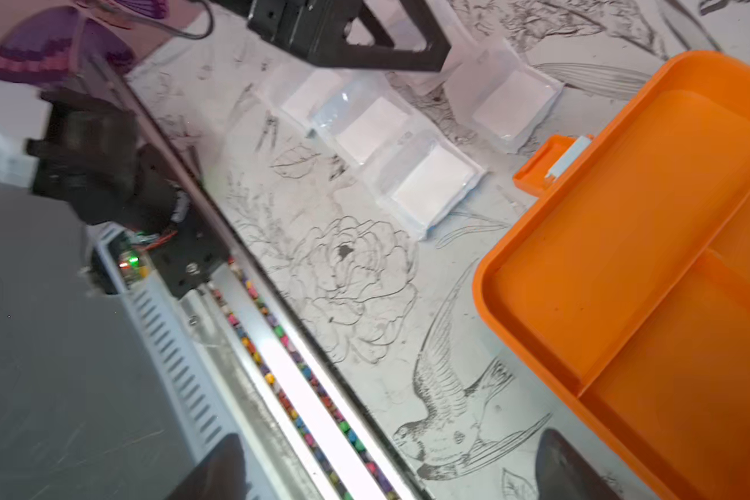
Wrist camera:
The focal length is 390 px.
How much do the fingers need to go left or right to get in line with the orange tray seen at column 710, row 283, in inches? 7.1in to the right.
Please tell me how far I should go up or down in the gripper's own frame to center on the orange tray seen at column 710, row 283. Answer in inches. 1.3in down.
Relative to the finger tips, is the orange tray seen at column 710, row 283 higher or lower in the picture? Higher.
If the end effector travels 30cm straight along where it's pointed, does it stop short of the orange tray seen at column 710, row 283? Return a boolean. False
